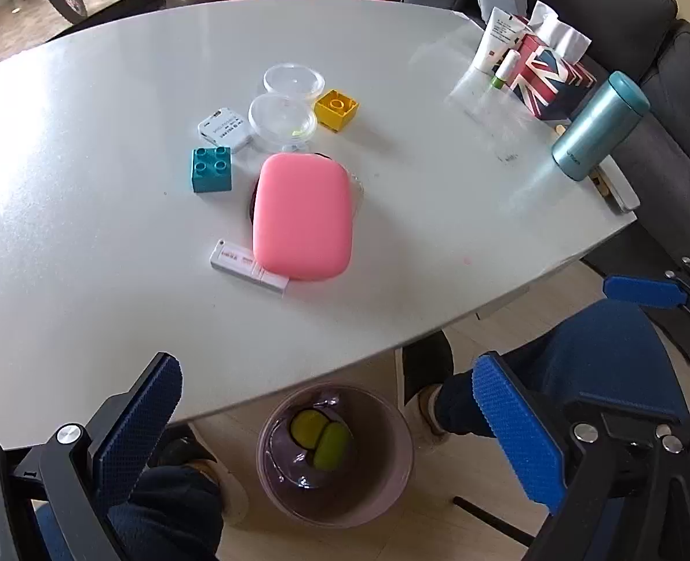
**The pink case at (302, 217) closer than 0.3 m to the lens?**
Yes

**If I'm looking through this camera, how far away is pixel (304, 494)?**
54.3 cm

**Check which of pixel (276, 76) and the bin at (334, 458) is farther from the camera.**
The bin at (334, 458)

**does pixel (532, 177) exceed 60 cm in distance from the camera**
No

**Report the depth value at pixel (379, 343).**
25.0 cm

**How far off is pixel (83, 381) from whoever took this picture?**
18.5 cm

